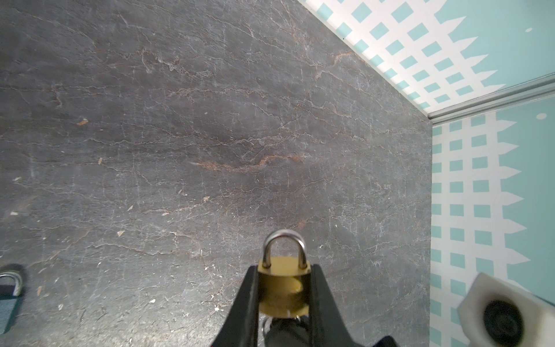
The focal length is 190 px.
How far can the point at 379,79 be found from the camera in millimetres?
476

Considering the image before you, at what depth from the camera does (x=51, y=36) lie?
0.629 feet

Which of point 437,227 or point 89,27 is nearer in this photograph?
point 89,27

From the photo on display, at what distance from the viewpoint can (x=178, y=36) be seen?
0.252 m

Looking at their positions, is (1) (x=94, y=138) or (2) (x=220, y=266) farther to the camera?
(2) (x=220, y=266)

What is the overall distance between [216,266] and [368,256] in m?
0.295

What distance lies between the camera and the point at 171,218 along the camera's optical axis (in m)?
0.225

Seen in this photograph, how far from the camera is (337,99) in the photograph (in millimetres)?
392

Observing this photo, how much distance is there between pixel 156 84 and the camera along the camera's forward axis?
233 millimetres

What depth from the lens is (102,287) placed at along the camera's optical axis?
0.190 metres

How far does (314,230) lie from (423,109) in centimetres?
55.3

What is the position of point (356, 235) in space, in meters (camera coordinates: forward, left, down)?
(0.375, -0.145, 0.123)

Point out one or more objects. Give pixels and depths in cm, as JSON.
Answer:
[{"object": "brass padlock", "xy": [284, 288], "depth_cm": 7.7}]

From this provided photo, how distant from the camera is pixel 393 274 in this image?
41.7cm

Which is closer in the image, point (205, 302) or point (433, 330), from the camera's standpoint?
point (205, 302)

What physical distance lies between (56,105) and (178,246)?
17.8 centimetres

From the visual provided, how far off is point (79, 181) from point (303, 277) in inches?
9.29

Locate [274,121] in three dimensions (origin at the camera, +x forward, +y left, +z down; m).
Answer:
(0.311, 0.011, -0.069)
